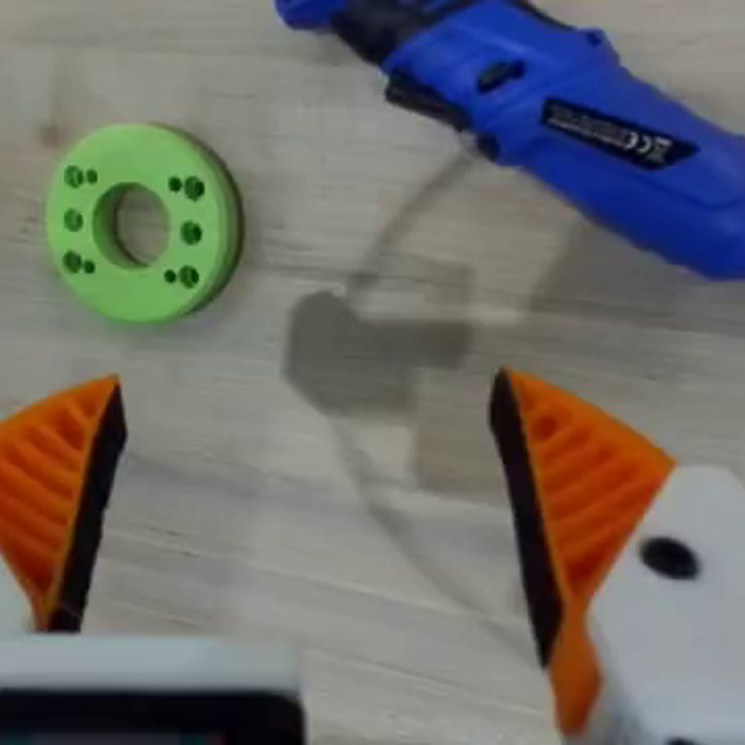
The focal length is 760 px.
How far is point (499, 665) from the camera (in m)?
0.355
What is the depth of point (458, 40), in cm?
26.1
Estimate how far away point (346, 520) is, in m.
0.361
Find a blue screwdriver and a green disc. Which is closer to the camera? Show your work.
Blue screwdriver: at (497, 71), depth ≈ 25.9 cm
Green disc: at (129, 156), depth ≈ 33.2 cm
Compare the depths: 25.9 < 33.2
Answer: blue screwdriver
